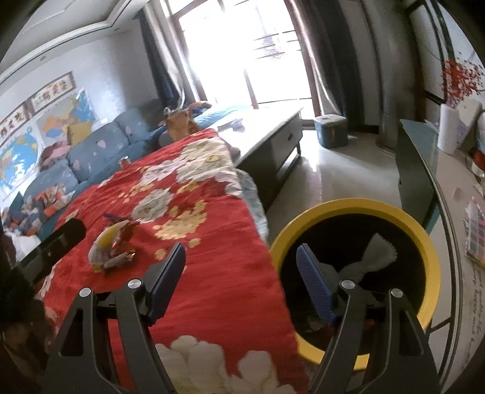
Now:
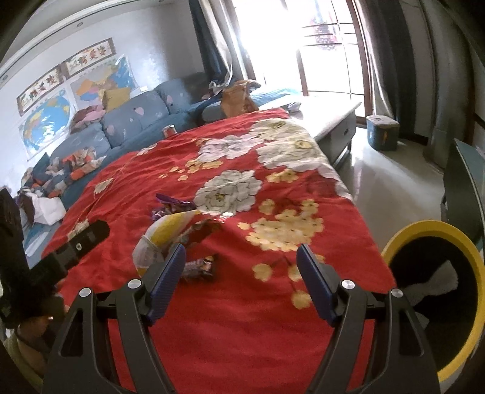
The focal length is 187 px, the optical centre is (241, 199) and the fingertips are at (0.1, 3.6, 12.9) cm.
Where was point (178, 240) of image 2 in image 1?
[114, 242]
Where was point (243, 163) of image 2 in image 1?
[166, 182]
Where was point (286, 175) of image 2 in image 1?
[189, 186]
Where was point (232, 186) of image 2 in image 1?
[155, 201]
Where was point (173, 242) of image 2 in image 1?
[112, 244]
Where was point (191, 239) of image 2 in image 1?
[122, 240]
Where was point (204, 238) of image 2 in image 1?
[130, 238]
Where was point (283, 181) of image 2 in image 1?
[187, 190]
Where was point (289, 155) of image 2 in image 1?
[197, 170]
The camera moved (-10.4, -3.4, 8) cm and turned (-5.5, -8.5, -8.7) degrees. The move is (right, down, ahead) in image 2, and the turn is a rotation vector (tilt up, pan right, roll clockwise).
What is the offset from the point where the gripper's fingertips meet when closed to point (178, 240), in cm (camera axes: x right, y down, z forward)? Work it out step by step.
In image 1: (114, 242)
Lens distortion: too large to triangulate
Depth ~ 20.7 cm
Right of the camera ~ -7.4 cm
Down from the camera ~ 4.9 cm
From the fingertips = (right, down, depth) - fingertips = (-7.4, 4.9, 20.7) - (0.1, 3.6, 12.9) = (-7.5, 1.3, 7.8) cm
Between the fingers? no
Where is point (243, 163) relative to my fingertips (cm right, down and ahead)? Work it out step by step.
In image 1: (166, 182)
Lens distortion: too large to triangulate
Depth ~ 33.4 cm
Right of the camera = (x - centre x) * depth / focal length = (243 - 241) * 33.4 / 187 = 0.4 cm
Down from the camera = (y - centre y) * depth / focal length = (163 - 199) * 33.4 / 187 = -6.4 cm
From the fingertips = (right, down, depth) - fingertips = (0.4, -6.4, 33.4) - (0.1, 3.6, 12.9) = (0.3, -10.0, 20.5) cm
Between the fingers? no
